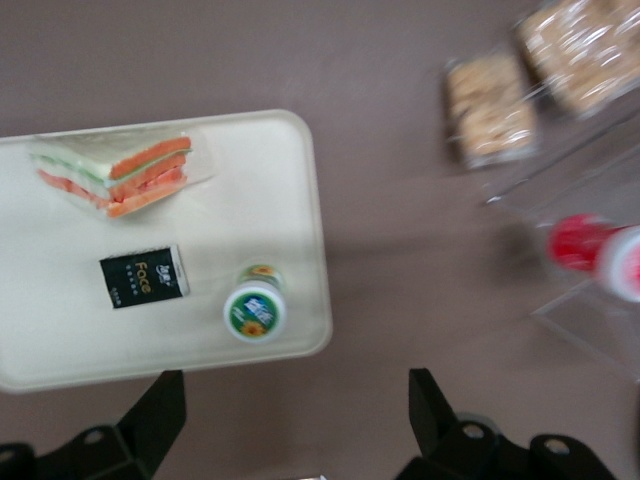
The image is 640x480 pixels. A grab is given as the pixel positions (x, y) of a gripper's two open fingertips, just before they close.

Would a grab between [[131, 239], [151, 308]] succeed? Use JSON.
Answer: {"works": true}

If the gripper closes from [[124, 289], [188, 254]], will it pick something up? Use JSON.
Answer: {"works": false, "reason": "finger_hits_object"}

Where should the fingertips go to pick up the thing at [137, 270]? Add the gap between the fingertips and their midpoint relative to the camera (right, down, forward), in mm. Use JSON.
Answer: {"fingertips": [[140, 238], [158, 306]], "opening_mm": 76, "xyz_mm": [-184, 34, 405]}

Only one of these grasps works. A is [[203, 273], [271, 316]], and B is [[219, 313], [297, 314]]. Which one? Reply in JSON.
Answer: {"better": "B", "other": "finger_hits_object"}

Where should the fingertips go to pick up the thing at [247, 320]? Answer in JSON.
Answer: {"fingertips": [[218, 294], [296, 312]]}

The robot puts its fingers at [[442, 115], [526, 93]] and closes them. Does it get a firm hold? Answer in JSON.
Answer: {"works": true}

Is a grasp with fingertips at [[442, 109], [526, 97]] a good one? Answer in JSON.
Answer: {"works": true}

